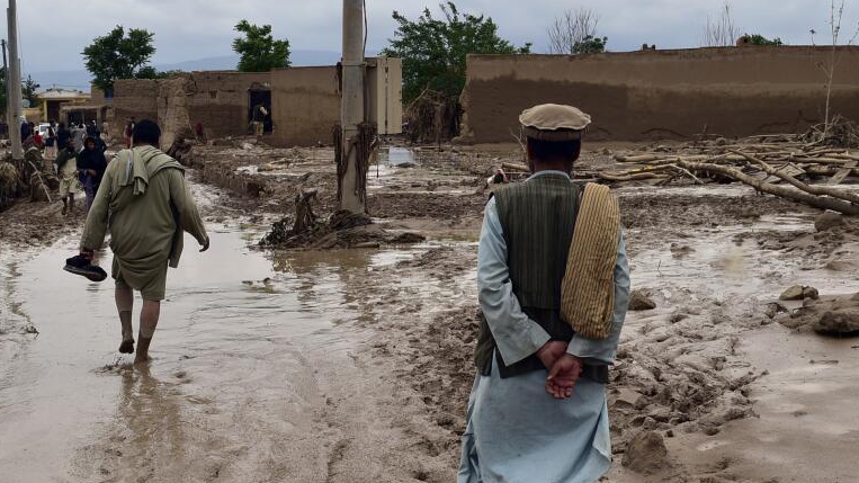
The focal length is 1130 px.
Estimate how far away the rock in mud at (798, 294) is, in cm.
692.6
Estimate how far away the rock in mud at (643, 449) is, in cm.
447.3
